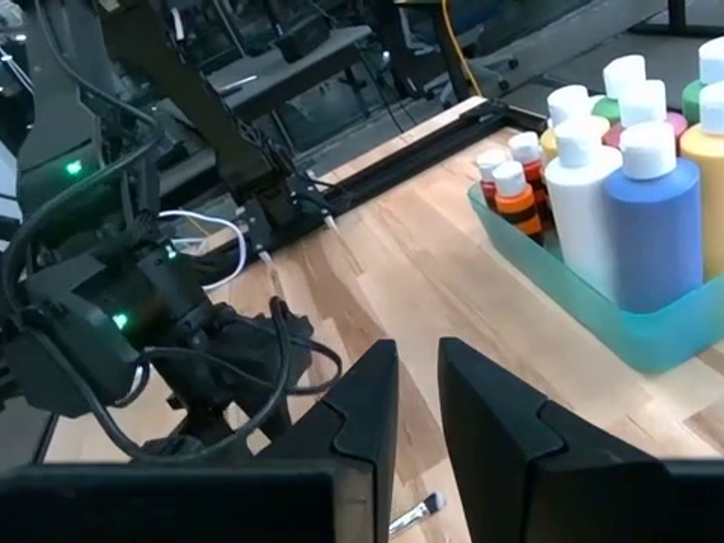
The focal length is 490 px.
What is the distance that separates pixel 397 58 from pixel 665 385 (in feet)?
11.611

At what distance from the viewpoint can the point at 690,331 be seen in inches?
12.25

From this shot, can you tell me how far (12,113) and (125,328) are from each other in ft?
13.184

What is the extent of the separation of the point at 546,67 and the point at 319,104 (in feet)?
5.355

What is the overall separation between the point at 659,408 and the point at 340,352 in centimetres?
28.2

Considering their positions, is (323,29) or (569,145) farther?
(323,29)

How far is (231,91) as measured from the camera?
3.801ft

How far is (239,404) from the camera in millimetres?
359

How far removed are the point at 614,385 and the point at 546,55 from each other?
349.4 centimetres

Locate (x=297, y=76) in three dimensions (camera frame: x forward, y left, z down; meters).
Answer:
(1.096, 0.142, -0.437)

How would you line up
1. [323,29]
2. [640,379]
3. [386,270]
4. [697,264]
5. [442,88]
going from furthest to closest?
[442,88]
[323,29]
[386,270]
[640,379]
[697,264]

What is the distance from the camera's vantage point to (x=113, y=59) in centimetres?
47.1

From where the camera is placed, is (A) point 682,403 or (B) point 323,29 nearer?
(A) point 682,403

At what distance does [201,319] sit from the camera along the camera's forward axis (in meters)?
0.336

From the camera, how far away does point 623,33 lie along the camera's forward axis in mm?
3072

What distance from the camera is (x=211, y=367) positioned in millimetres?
342

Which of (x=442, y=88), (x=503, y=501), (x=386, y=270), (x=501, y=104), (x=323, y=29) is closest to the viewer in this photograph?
(x=503, y=501)

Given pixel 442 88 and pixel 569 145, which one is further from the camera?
pixel 442 88

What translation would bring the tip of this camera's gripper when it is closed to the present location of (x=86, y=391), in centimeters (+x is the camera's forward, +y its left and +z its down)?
(16.0, 16.4, 4.7)

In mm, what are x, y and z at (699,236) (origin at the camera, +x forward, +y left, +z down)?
(284, -202, -21)

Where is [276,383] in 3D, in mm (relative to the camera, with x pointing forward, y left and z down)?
(335, 57, 76)

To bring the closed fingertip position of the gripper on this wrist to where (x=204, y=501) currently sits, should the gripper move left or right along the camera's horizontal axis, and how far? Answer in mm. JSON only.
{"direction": "left", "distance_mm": 26}

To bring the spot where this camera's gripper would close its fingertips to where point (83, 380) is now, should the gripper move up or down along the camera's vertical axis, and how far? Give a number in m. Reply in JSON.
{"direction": "down", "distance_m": 0.041}

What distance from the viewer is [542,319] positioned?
416 mm

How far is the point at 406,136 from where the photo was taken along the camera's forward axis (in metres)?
0.879

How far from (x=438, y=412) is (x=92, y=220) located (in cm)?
28.0

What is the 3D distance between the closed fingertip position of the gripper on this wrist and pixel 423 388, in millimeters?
315
